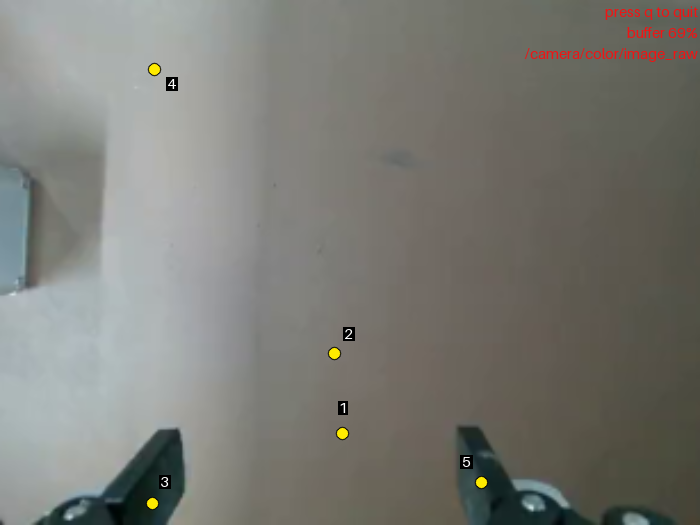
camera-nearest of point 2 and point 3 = Point 3.
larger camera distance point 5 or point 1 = Point 1.
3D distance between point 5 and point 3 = 82 mm.
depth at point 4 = 589 mm.
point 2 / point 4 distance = 429 mm.
